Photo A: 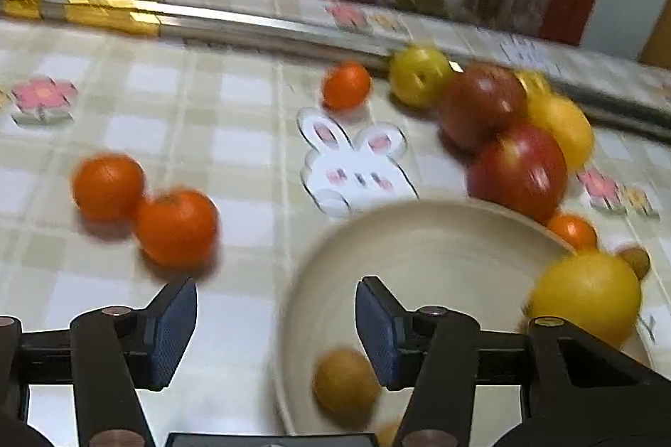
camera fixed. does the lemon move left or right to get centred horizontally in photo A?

left

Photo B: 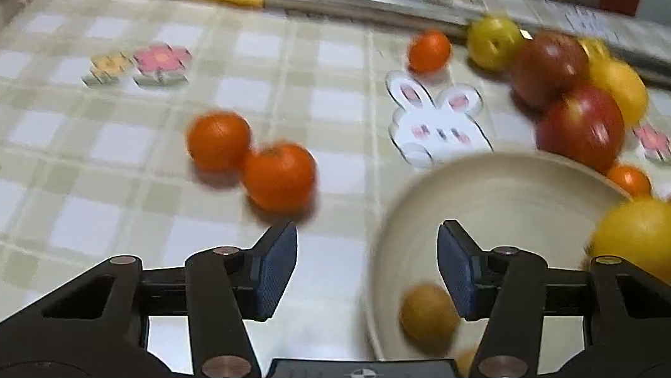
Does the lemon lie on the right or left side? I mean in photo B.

right

